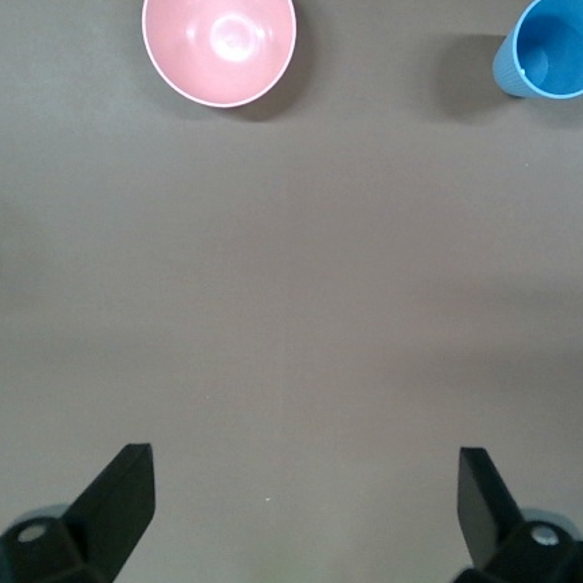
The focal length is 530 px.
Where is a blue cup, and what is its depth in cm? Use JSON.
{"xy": [556, 53], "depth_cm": 49.6}
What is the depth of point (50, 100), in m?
0.525
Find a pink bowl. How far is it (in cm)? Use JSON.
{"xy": [221, 23], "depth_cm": 50.2}
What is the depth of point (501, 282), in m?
0.563
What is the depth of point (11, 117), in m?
0.528
